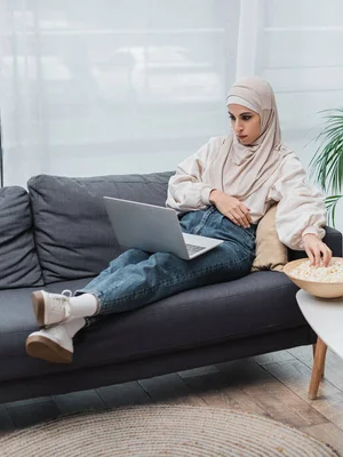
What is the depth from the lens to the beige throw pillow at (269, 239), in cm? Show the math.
Edges: (273, 205), (271, 270)
Physical span across the line of sight ≈ 22.6 cm
Span in pixels = sqrt((273 - 271)^2 + (270 - 205)^2) = 65 px
Focal length ≈ 930 px
Distance from the camera = focal length * physical span / span in pixels = 930 * 22.6 / 65 = 323.4 cm
